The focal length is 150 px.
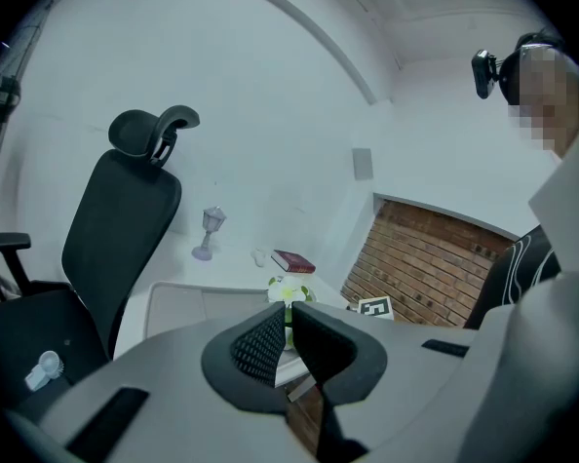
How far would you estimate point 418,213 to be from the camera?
31.20 inches

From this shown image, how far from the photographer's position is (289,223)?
2.661 ft

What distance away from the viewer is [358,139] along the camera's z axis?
88.3 cm

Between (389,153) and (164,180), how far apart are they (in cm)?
124.9

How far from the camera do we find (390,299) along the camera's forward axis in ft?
2.605

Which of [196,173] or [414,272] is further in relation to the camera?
[414,272]

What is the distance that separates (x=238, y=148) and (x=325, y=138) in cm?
50.0

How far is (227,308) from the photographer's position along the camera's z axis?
294mm

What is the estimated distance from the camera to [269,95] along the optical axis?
0.527 metres

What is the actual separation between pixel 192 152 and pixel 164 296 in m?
0.515

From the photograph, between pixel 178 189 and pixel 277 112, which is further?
pixel 277 112

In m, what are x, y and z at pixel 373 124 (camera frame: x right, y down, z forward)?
(0.646, -0.814, 0.888)

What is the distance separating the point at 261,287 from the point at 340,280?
2.512 ft

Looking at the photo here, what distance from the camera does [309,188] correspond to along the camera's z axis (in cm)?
80.6

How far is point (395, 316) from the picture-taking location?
2.415 ft

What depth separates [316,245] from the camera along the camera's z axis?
3.184ft

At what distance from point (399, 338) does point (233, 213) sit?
0.673 metres

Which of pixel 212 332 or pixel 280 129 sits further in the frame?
pixel 280 129

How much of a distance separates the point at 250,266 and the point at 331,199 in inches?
25.63

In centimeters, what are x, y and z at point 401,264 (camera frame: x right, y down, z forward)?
(71.9, 21.3, 81.2)

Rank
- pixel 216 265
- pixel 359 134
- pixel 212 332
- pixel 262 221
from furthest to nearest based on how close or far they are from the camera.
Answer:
pixel 359 134 → pixel 262 221 → pixel 216 265 → pixel 212 332

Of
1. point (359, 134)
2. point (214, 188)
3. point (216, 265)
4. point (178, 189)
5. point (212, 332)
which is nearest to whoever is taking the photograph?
point (212, 332)

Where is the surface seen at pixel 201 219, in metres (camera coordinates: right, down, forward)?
(-0.376, -0.050, 0.569)
